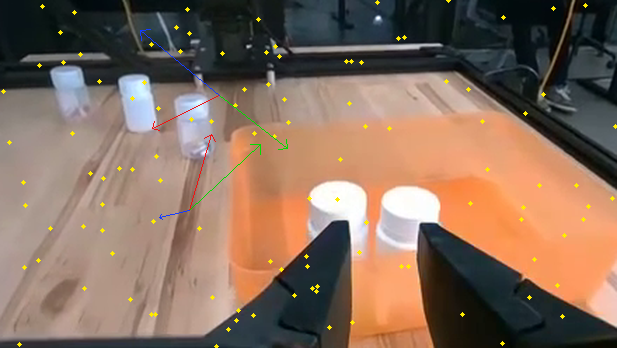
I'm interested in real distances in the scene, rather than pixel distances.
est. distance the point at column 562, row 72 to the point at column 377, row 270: 128.1 inches.
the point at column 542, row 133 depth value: 20.4 inches.
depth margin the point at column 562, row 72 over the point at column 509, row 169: 99.3 inches.
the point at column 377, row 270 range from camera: 9.6 inches.
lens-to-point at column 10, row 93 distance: 25.7 inches.
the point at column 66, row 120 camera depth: 22.5 inches.
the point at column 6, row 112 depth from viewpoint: 23.4 inches.
